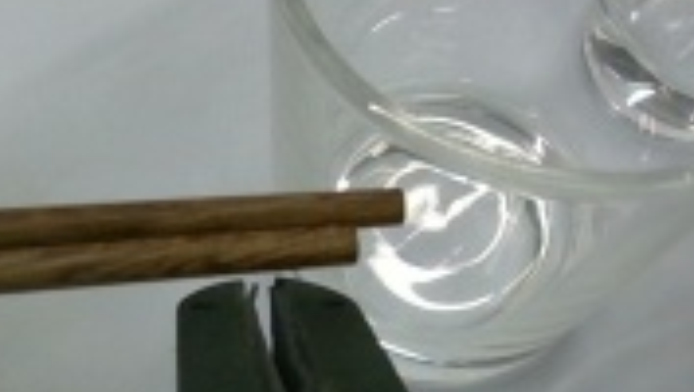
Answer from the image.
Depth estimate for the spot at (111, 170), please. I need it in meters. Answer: 0.187 meters
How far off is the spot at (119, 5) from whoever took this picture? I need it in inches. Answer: 8.3 inches
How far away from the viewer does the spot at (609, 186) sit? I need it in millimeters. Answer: 96 millimeters
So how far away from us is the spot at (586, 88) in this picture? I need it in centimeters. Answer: 21.1 centimeters
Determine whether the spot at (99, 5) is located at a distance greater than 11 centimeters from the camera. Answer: Yes
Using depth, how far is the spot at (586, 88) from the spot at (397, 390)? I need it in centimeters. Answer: 14.3 centimeters
